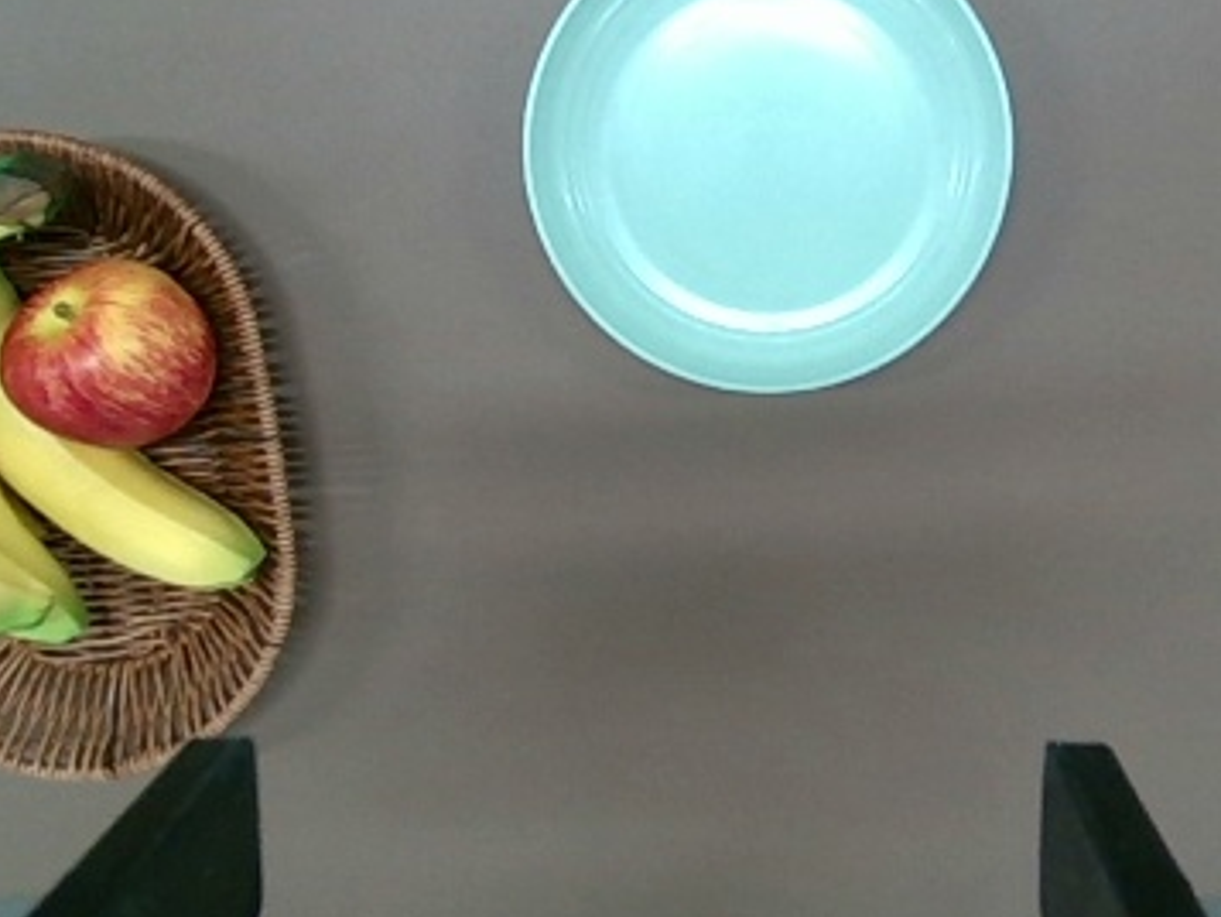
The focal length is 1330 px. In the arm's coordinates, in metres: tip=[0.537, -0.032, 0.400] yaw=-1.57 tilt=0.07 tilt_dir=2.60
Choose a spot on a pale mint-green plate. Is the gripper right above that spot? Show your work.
Pale mint-green plate: pixel (771, 100)
Where the gripper would land: (751, 273)
Offset right in the picture ≈ 0.009 m
Offset up in the picture ≈ 0.072 m
Picture right, in the arm's axes = (cos(yaw), sin(yaw)) = (cos(-1.57), sin(-1.57)) = (0.001, -1.000)
Picture up, in the arm's axes = (-sin(yaw), cos(yaw)) = (1.000, 0.001)
Move = offset right × picture right + offset up × picture up = 0.009 × (0.001, -1.000) + 0.072 × (1.000, 0.001) = (0.072, -0.009) m
New position = tip + move = (0.537, -0.032) + (0.072, -0.009) = (0.609, -0.041) m
Distance to move = √(0.072² + (-0.009)²) = 0.073 m
Lined up (within 0.02 m)? 0.073 ≥ 0.02, so no
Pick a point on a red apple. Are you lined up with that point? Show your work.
Red apple: pixel (107, 354)
Where the gripper would land: (751, 273)
Offset right in the picture ≈ -0.250 m
Offset up in the picture ≈ -0.020 m
Picture right, in the arm's axes = (cos(yaw), sin(yaw)) = (cos(-1.57), sin(-1.57)) = (0.001, -1.000)
Picture up, in the arm's axes = (-sin(yaw), cos(yaw)) = (1.000, 0.001)
Move = offset right × picture right + offset up × picture up = -0.250 × (0.001, -1.000) + (-0.020) × (1.000, 0.001) = (-0.020, 0.250) m
New position = tip + move = (0.537, -0.032) + (-0.020, 0.250) = (0.517, 0.218) m
Distance to move = √((-0.020)² + 0.250²) = 0.251 m
Lined up (within 0.02 m)? 0.251 ≥ 0.02, so no
